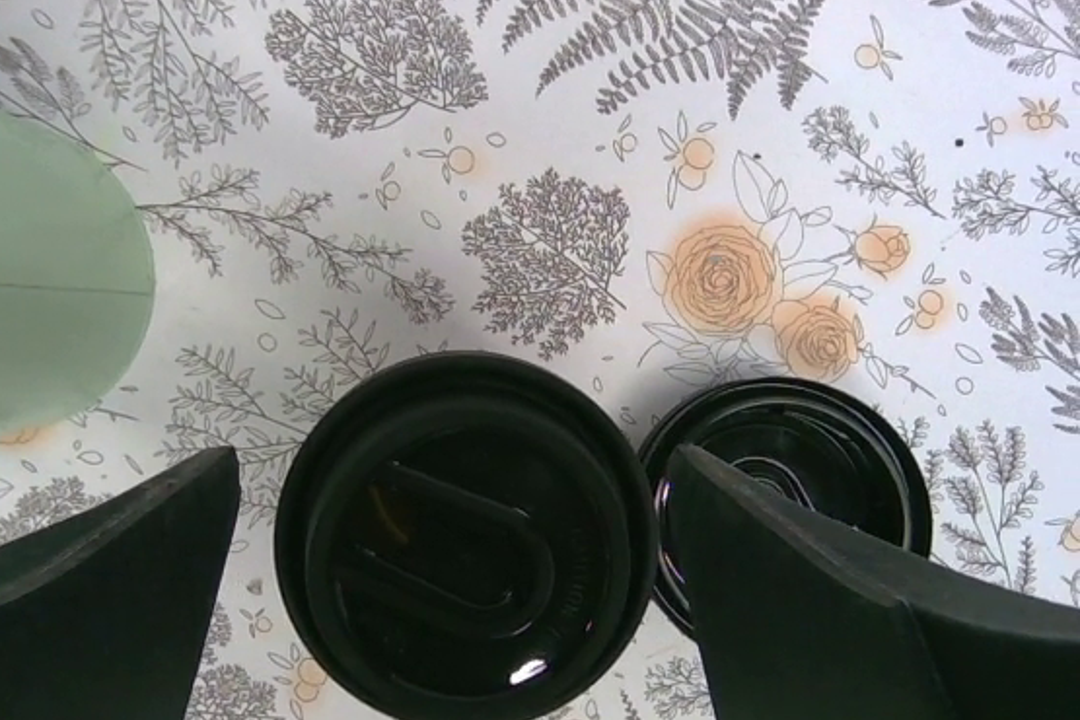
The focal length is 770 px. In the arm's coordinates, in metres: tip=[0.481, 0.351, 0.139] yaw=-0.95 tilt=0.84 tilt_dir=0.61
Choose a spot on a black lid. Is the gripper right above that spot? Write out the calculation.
Black lid: pixel (468, 518)
Where the gripper would land: (451, 453)
Gap right in the picture ≈ 0.004 m
Gap up in the picture ≈ -0.014 m
Picture right, in the arm's axes = (cos(yaw), sin(yaw)) = (cos(-0.95), sin(-0.95)) = (0.582, -0.813)
Picture up, in the arm's axes = (-sin(yaw), cos(yaw)) = (0.813, 0.582)
Move = gap right * picture right + gap up * picture up = 0.004 * (0.582, -0.813) + (-0.014) * (0.813, 0.582) = (-0.009, -0.011) m
Goal = tip + move = (0.481, 0.351) + (-0.009, -0.011) = (0.472, 0.340) m
Length of the move = sqrt((-0.009)^2 + (-0.011)^2) = 0.014 m
Lined up (within 0.02 m)? 0.014 < 0.02, so yes
